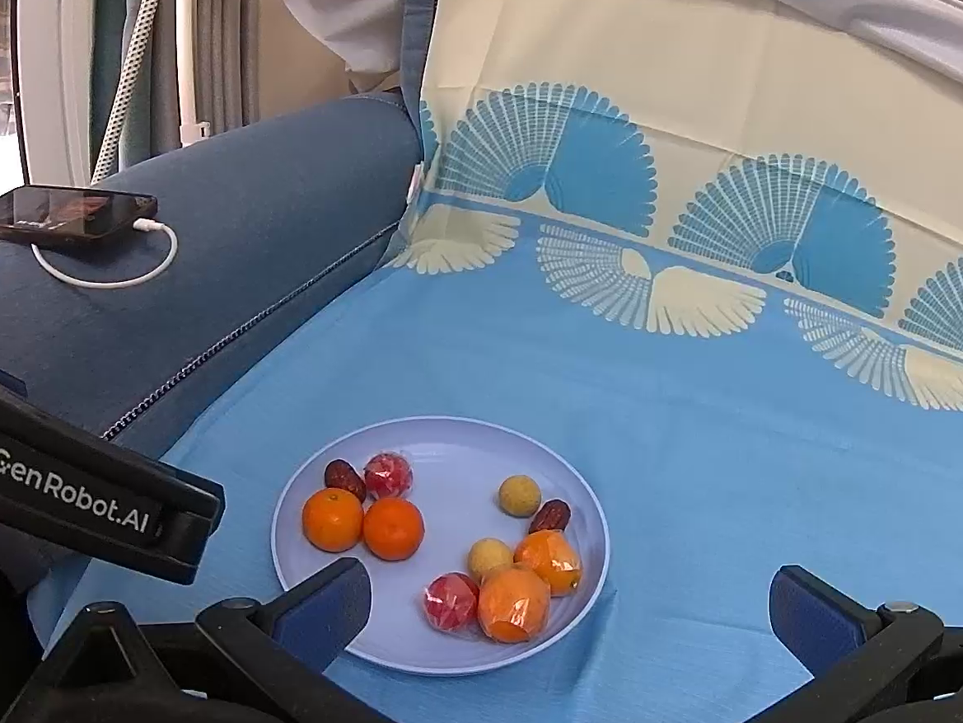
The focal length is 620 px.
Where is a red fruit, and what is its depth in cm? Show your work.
Pixel: (450, 600)
Endpoints: (439, 576), (463, 625)
Apparent size = √((463 - 439)² + (625 - 576)²) = 55 px
Real size ≈ 2.9 cm
Distance from the camera = focal length × real size / apparent size = 620 × 2.9 / 55 = 32.7 cm
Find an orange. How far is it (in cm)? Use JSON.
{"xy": [330, 515], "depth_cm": 33.7}
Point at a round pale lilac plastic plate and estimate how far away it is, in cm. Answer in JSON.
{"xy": [459, 459], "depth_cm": 42.2}
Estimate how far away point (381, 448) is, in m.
0.408
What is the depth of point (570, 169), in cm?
68.7
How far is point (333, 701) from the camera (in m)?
0.064
